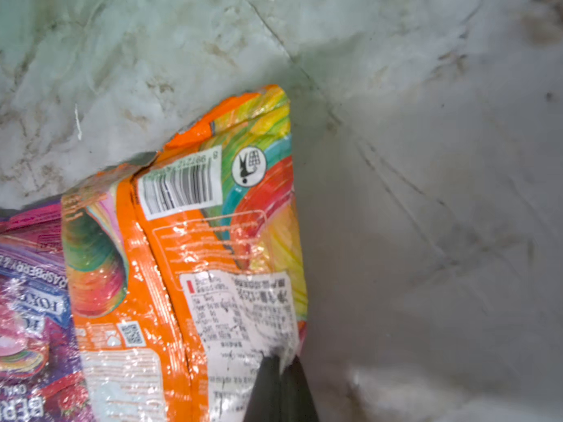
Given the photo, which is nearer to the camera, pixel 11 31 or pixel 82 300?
pixel 82 300

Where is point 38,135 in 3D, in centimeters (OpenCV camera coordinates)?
(-14.5, -4.2, 16.3)

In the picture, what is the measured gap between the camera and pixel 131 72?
138mm

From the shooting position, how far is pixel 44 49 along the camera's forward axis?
15.6cm

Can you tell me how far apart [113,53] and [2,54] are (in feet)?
0.294

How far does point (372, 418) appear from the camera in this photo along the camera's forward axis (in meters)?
0.113

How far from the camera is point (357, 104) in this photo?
106 millimetres

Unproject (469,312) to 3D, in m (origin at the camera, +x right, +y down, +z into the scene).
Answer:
(0.069, 0.035, 0.100)

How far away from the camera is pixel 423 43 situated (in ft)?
0.321

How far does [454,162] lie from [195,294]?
0.341 feet

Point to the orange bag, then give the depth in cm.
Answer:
(193, 247), 9.6 cm

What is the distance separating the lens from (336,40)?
0.351 ft

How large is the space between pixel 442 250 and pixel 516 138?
0.042 metres

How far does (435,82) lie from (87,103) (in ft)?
0.553

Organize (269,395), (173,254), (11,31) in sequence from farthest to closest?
1. (11,31)
2. (173,254)
3. (269,395)

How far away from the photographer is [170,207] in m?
0.097

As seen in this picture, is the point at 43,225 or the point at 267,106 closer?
the point at 267,106

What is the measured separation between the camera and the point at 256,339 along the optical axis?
93 mm

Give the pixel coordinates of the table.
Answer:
(487,184)
